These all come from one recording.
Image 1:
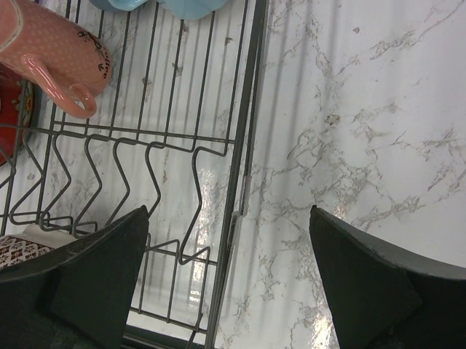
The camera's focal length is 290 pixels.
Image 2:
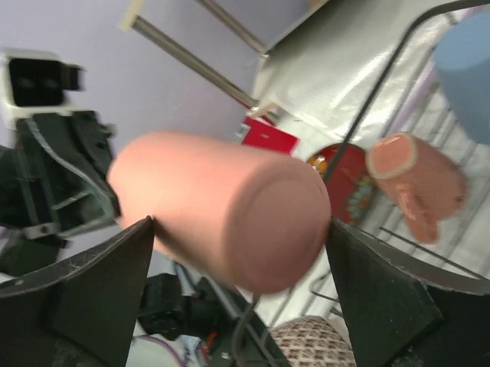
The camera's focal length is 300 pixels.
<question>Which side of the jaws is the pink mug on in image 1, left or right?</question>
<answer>Left.</answer>
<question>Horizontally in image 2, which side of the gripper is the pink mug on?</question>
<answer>Right.</answer>
